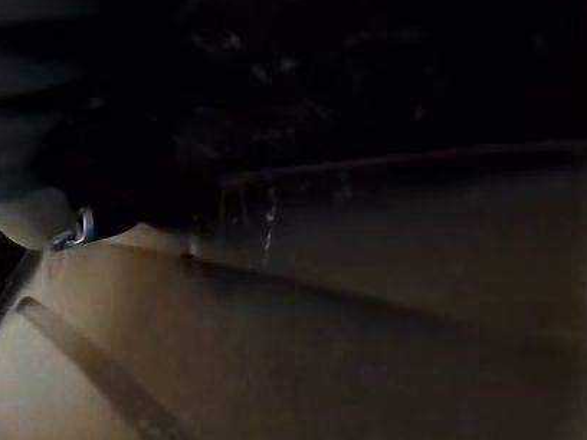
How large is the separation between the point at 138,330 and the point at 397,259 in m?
0.07

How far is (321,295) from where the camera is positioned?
7.7 centimetres

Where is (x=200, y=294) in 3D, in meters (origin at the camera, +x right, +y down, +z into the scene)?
(-0.020, 0.016, 0.097)

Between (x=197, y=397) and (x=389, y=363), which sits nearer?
(x=389, y=363)

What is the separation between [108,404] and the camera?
99 millimetres

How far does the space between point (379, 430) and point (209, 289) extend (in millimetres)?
47

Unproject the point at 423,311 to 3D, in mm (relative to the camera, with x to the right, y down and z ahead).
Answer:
(19, 13, 66)

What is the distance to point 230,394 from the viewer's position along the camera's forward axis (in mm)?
81

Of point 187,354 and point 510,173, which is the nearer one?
point 510,173

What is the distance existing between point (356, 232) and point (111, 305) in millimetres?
73

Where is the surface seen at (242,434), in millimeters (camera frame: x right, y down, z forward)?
(-9, 36, 75)

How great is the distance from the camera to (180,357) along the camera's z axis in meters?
0.09

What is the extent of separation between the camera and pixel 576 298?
2.18 inches

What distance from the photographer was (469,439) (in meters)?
0.06

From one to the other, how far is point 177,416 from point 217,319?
20mm

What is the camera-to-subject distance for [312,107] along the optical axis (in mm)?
75

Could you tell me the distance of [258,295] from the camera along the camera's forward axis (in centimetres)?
8.6

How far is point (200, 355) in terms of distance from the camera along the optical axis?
0.295ft

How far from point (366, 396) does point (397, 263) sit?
0.02 metres
